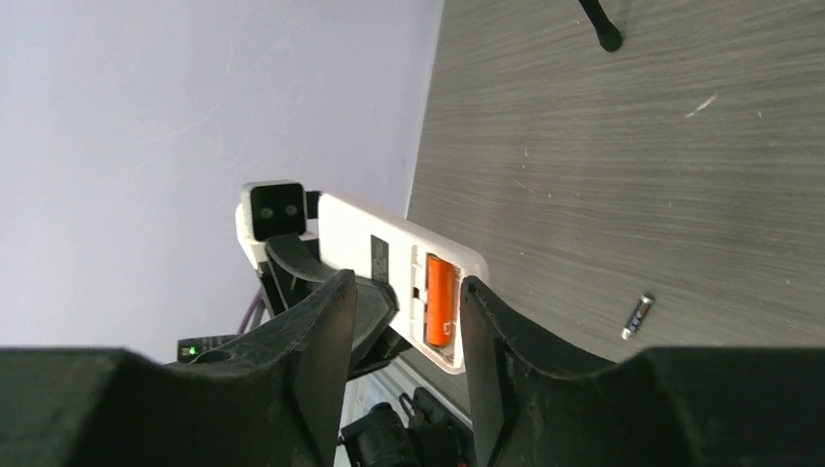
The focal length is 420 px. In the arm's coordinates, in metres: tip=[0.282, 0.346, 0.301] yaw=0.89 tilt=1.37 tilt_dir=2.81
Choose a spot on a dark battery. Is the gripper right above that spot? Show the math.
Dark battery: pixel (645, 302)
Where the gripper would land: (759, 318)
Offset right in the picture ≈ -0.075 m
Offset up in the picture ≈ 0.019 m
Picture right, in the arm's axes = (cos(yaw), sin(yaw)) = (cos(0.89), sin(0.89)) = (0.629, 0.777)
Picture up, in the arm's axes = (-sin(yaw), cos(yaw)) = (-0.777, 0.629)
Move = offset right · picture right + offset up · picture up = -0.075 · (0.629, 0.777) + 0.019 · (-0.777, 0.629) = (-0.062, -0.046) m
Goal = tip + move = (0.282, 0.346) + (-0.062, -0.046) = (0.220, 0.300) m
Distance to move = √((-0.062)² + (-0.046)²) = 0.077 m
Lined up (within 0.02 m)? 0.077 ≥ 0.02, so no
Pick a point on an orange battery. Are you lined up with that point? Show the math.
Orange battery: pixel (439, 268)
Where the gripper would land: (759, 318)
Offset right in the picture ≈ -0.009 m
Offset up in the picture ≈ 0.009 m
Picture right, in the arm's axes = (cos(yaw), sin(yaw)) = (cos(0.89), sin(0.89)) = (0.629, 0.777)
Picture up, in the arm's axes = (-sin(yaw), cos(yaw)) = (-0.777, 0.629)
Move = offset right · picture right + offset up · picture up = -0.009 · (0.629, 0.777) + 0.009 · (-0.777, 0.629) = (-0.013, -0.001) m
Goal = tip + move = (0.282, 0.346) + (-0.013, -0.001) = (0.269, 0.345) m
Distance to move = √((-0.013)² + (-0.001)²) = 0.013 m
Lined up (within 0.02 m)? 0.013 < 0.02, so yes
